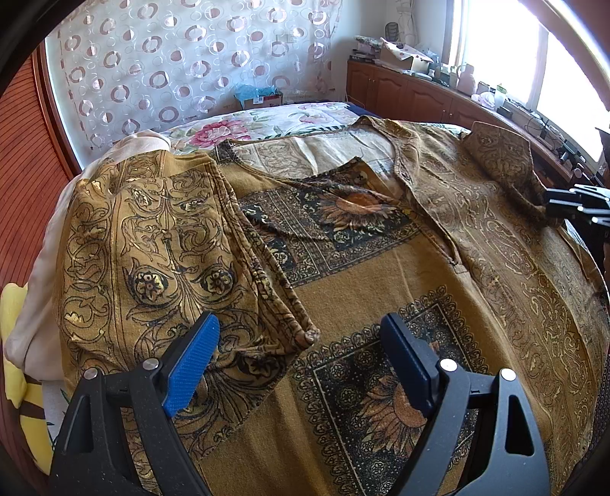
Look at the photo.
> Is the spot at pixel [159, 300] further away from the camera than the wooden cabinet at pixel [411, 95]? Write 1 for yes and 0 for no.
0
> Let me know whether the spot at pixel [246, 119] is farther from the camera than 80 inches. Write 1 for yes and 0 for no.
0
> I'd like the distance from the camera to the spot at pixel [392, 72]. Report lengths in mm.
That's 1177 millimeters.
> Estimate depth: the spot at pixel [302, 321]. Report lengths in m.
Estimated at 0.108 meters.
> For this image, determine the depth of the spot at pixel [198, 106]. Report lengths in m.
It's roughly 1.376 meters from the lens.
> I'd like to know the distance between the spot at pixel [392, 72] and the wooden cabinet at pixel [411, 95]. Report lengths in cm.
Estimated: 25.1 centimeters.
